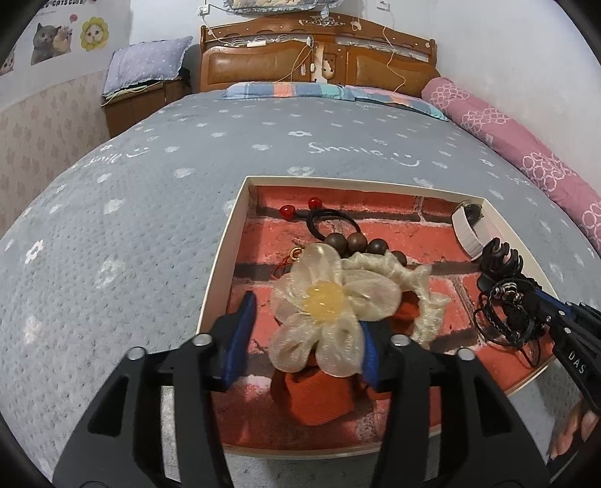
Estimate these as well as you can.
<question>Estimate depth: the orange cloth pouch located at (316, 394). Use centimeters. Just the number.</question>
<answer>8.3</answer>
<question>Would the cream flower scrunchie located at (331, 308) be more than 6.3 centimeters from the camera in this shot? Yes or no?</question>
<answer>yes</answer>
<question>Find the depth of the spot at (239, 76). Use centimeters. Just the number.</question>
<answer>122.5</answer>
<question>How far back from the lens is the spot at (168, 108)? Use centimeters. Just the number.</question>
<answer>87.4</answer>
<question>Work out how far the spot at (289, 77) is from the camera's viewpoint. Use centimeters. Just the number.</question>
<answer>125.0</answer>
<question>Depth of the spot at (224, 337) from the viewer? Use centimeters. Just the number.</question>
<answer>7.7</answer>
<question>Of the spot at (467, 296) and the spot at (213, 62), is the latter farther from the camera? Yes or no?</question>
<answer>yes</answer>
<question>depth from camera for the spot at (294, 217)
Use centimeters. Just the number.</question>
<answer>24.0</answer>
